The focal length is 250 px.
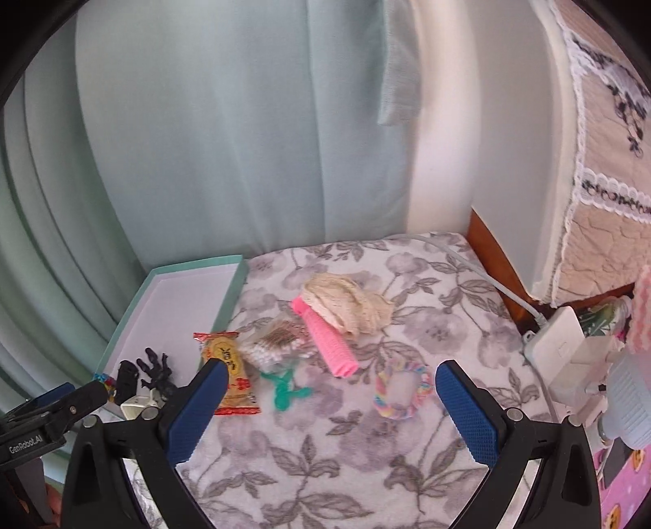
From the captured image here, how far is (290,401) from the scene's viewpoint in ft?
0.78

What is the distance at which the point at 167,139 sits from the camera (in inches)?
9.57

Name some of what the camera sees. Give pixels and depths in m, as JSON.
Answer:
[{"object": "floral cloth", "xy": [333, 460], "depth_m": 0.187}]

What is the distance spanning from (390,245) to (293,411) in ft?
0.90

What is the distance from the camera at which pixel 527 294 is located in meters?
0.22

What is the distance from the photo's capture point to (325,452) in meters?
0.19

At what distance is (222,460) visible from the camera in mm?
194

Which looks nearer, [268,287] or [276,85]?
[276,85]

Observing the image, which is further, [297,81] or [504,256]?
[504,256]

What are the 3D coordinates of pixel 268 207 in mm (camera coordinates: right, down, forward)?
(-89, -117, 347)

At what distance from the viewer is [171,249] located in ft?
1.28

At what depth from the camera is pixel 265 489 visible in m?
0.17

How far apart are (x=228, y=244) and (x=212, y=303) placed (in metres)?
0.11

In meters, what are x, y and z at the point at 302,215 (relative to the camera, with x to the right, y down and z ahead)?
(-0.040, -0.107, 0.363)

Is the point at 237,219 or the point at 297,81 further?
the point at 237,219

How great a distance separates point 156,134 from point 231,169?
0.13 meters

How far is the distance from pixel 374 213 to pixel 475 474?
357 mm

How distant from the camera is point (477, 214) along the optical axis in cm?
32.4
